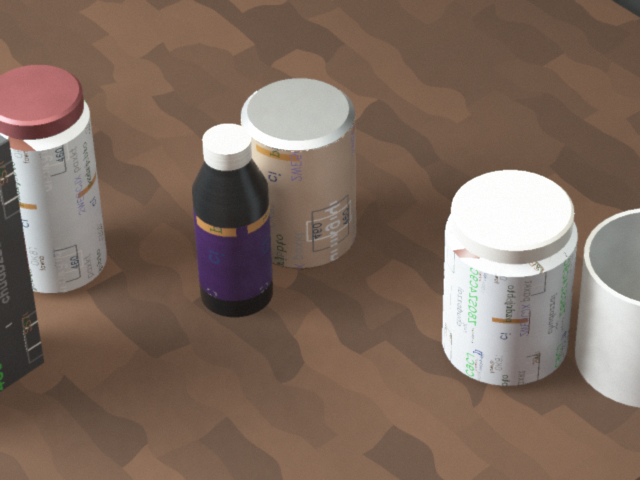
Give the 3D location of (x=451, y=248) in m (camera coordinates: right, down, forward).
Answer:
(0.079, 0.005, 1.197)

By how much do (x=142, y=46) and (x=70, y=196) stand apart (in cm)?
28.8

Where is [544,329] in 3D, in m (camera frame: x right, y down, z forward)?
(0.137, 0.055, 1.214)

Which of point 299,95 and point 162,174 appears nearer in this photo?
point 299,95

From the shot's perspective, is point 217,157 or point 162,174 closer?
point 217,157

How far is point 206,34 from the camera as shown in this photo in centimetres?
153.4

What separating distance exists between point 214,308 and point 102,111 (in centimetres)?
23.5

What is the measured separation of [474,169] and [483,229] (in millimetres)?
231

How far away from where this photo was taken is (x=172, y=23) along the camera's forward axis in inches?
60.85

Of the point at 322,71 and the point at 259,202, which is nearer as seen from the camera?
the point at 259,202

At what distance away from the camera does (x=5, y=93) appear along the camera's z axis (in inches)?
48.86

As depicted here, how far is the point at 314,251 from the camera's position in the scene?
4.320 ft

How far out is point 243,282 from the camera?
4.193ft

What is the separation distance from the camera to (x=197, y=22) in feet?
5.072

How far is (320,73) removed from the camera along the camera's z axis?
149.4 cm

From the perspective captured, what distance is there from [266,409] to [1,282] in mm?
181

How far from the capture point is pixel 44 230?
1.273m
